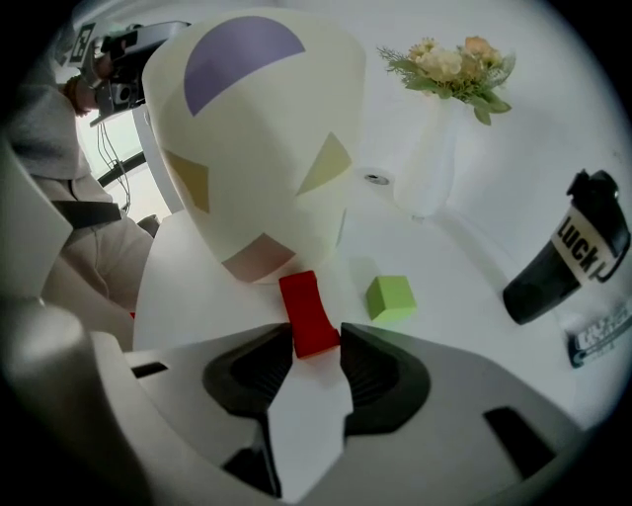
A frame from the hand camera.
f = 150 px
How far is pixel column 230, row 282 to pixel column 283, row 196?
a) 18.8 centimeters
b) 11.7 centimeters

b

Does pixel column 388, row 282 appear closer to the camera than pixel column 230, row 282 in this picture?
a) Yes
b) No

a

What's the range from the camera to pixel column 263, row 261?
a) 22.2 centimeters
b) 76.0 centimeters
c) 41.1 centimeters
d) 12.0 centimeters

d

Find the depth of pixel column 312, row 190.
a) 2.9 centimeters
b) 9.1 centimeters
c) 6.2 centimeters
d) 4.3 centimeters

b

